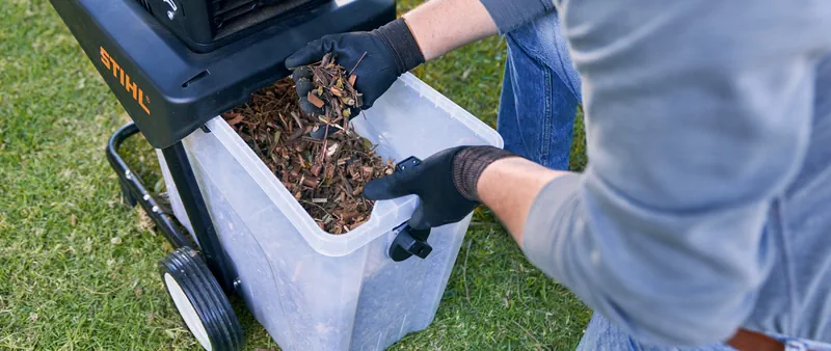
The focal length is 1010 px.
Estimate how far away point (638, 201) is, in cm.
114.5
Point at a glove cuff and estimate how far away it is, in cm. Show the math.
Location: (474, 167)
Opposite edges: (456, 189), (492, 146)
Size in the image = sqrt((492 - 456)^2 + (189 - 146)^2) = 56 px
Physical size: about 8.2 cm
Depth = focal length * physical size / size in the image = 1010 * 8.2 / 56 = 147.9 cm
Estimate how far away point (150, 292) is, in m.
2.048
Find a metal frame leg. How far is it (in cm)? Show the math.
Location: (198, 214)
Opposite edges: (170, 145), (230, 291)
Size in the image = sqrt((230 - 170)^2 + (291 - 145)^2) = 158 px
Physical size: about 28.0 cm
Depth = focal length * physical size / size in the image = 1010 * 28.0 / 158 = 179.0 cm
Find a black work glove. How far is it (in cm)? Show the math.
Location: (439, 184)
Opposite edges: (369, 198), (515, 155)
Size in the image = sqrt((515 - 369)^2 + (198 - 155)^2) = 152 px
Physical size: about 22.9 cm
Depth = focal length * physical size / size in the image = 1010 * 22.9 / 152 = 152.2 cm
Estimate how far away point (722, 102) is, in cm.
108.4
